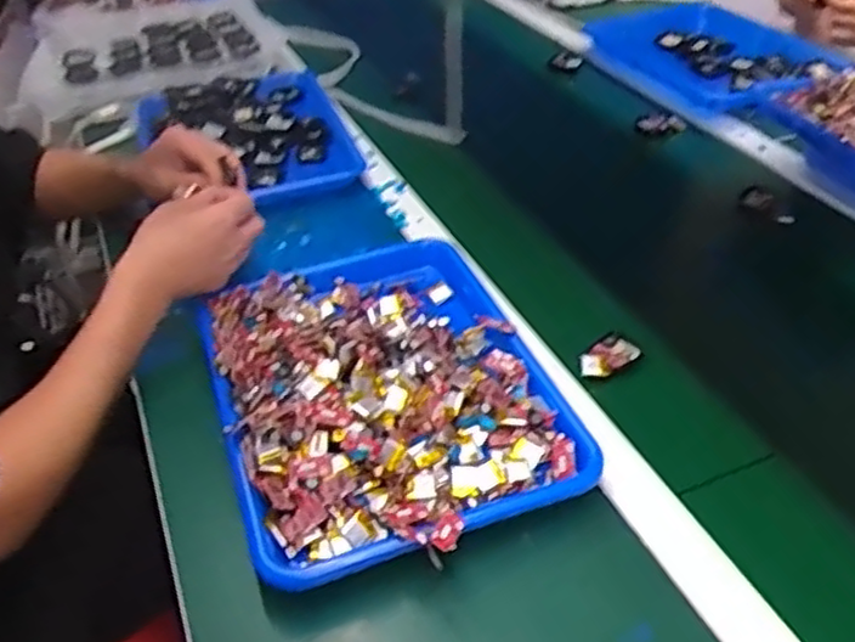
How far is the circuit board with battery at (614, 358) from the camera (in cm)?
67.9
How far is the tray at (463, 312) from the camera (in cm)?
64.1
